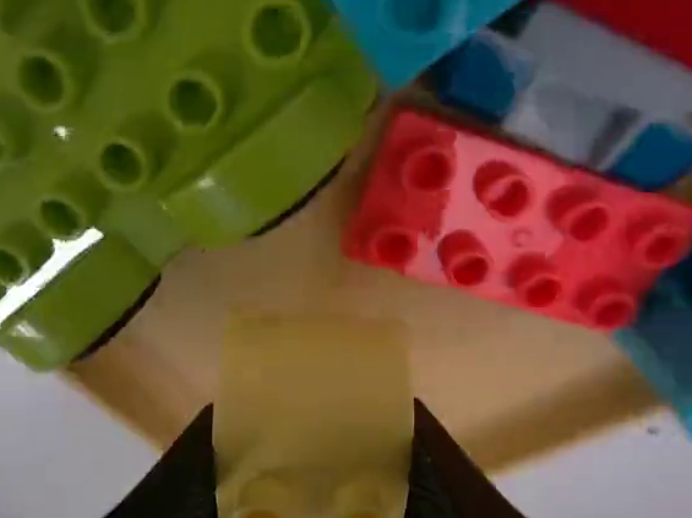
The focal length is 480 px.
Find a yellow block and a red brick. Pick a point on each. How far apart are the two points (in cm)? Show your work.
Yellow block: at (312, 376), depth ~ 7.6 cm
Red brick: at (508, 224), depth ~ 9.0 cm
Offset across the image ~ 4.5 cm
Depth offset = 9.0 - 7.6 = 1.4 cm
Total distance = sqrt(offset across the image**2 + depth offset**2) = sqrt(4.5**2 + 1.4**2) = 4.7 cm
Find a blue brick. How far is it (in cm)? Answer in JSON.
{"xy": [421, 3], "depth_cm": 5.6}
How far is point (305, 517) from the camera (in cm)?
7.1
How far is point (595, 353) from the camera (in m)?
0.118
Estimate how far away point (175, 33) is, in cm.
6.6
